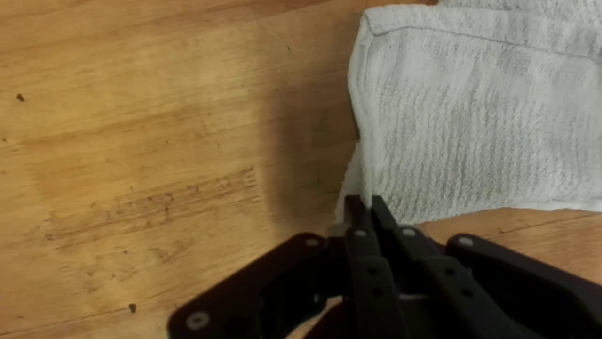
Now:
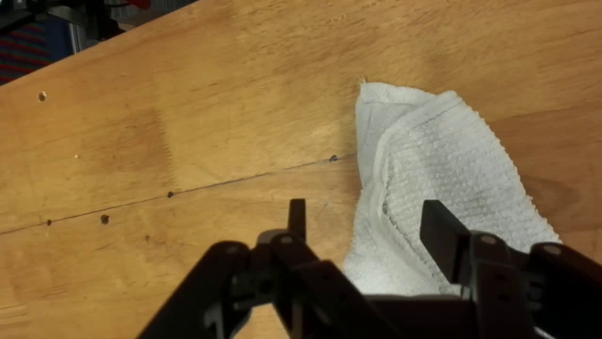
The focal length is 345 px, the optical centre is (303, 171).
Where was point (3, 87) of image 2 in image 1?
out of view
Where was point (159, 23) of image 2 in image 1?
out of view
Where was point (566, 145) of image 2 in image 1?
out of view
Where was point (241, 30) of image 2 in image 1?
out of view
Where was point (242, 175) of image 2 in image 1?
out of view
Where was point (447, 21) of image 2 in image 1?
out of view
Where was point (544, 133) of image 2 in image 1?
out of view
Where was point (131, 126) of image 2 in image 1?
out of view
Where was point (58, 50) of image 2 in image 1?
out of view
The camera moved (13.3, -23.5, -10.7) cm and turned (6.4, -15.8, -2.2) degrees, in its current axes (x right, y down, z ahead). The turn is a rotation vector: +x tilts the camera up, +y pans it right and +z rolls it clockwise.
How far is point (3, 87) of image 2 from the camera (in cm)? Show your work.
Match in image 1: out of view, so can't triangulate
Depth ≈ 33.8 cm
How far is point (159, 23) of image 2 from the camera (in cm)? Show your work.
Match in image 1: out of view, so can't triangulate
Depth ≈ 27.9 cm
